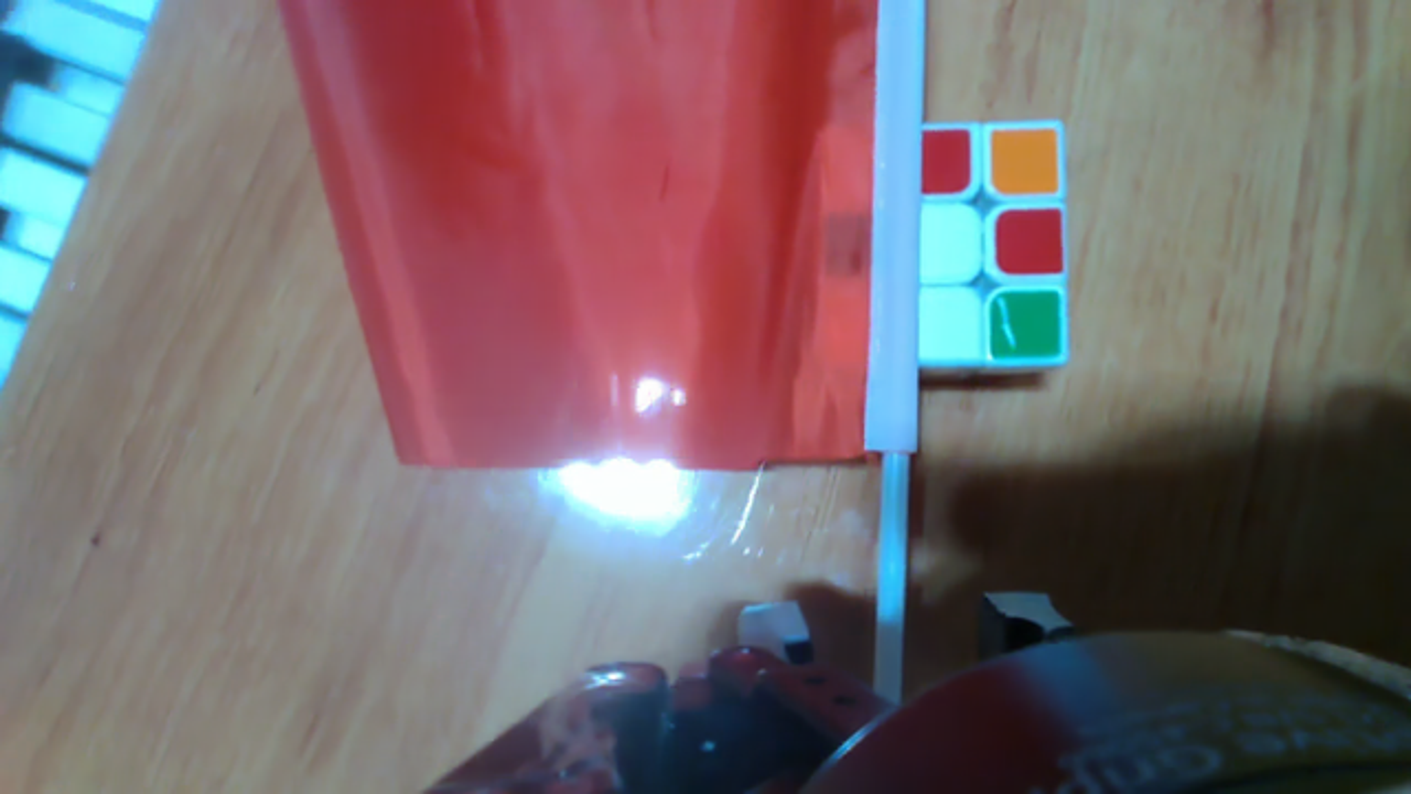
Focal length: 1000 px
Prompt: Is the breadth of the small multicoloured cube seen at <993, 164> smaller than 5 cm? (Y/N)
Response: Y

Prompt: Guess the length of the small multicoloured cube seen at <993, 164>. I need it in cm.
Response: ~5.5 cm

